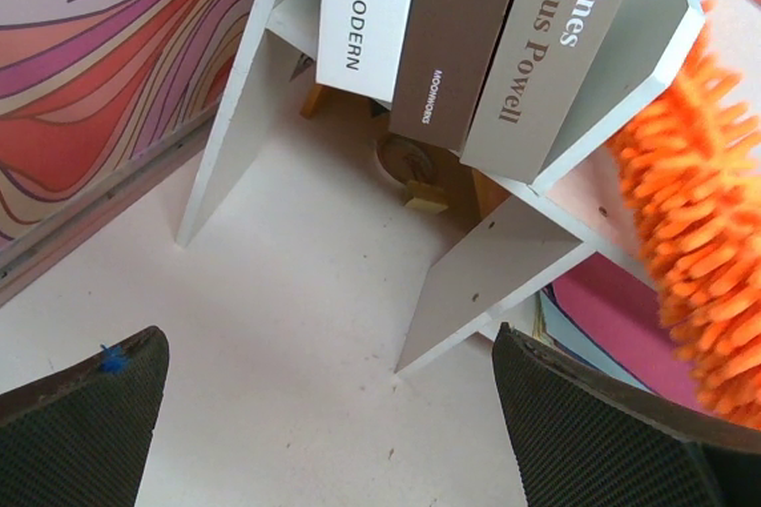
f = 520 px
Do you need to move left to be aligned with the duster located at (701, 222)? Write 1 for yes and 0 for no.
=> 0
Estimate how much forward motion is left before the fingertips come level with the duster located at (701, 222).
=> ~11.0 centimeters
